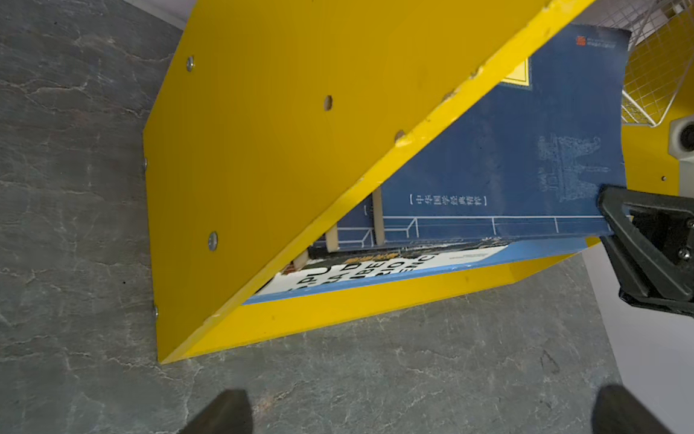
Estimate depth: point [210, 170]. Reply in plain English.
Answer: Seen from the camera, point [210, 170] lies at a depth of 26.9 centimetres.
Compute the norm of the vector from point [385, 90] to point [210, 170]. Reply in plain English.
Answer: A straight line from point [385, 90] to point [210, 170] would be 16.4 centimetres long.
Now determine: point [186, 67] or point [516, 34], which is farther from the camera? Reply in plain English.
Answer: Comparing point [186, 67] with point [516, 34], the object at greater depth is point [186, 67].
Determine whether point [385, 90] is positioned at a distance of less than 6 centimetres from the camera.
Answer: No.
